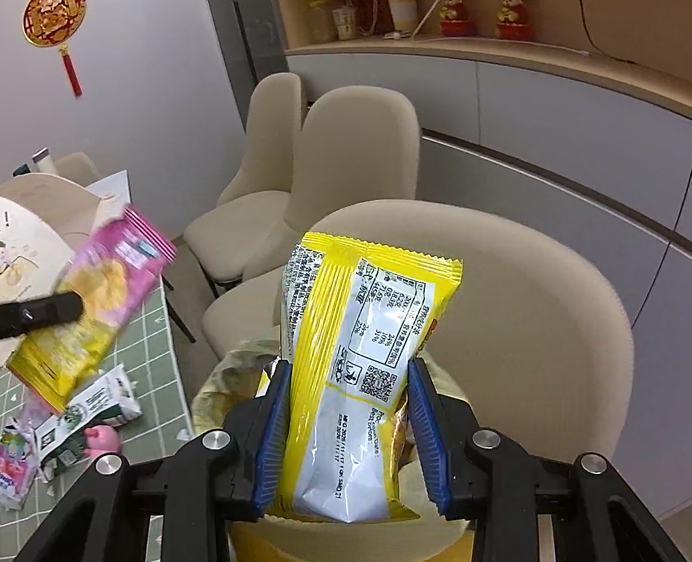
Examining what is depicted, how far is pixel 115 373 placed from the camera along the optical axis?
34.8 centimetres

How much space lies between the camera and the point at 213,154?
199.3 centimetres

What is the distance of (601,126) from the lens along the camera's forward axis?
42.6 cm

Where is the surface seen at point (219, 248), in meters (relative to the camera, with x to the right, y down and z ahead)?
(-0.425, -0.110, 1.187)

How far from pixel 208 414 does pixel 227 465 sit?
245mm

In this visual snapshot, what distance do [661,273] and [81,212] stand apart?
130.2 cm

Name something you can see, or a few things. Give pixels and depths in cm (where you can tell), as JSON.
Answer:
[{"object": "beige paper bag", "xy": [4, 260]}, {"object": "pink wrapper", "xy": [13, 465]}, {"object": "yellow snack bag", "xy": [355, 367], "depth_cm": 11.3}, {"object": "pink bag", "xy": [105, 290]}]

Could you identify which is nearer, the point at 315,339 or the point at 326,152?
the point at 315,339

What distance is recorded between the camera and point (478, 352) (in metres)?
0.305

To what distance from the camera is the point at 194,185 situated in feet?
6.638

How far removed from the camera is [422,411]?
0.096m

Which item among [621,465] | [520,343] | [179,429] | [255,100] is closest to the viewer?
[520,343]

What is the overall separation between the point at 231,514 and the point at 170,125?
215.3 centimetres

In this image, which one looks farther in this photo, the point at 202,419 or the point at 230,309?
the point at 230,309

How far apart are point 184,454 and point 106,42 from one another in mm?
2155

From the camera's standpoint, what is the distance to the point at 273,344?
0.358 meters

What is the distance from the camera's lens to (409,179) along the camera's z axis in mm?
657

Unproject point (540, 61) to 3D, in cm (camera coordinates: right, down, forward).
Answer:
(31.7, -35.8, 46.0)
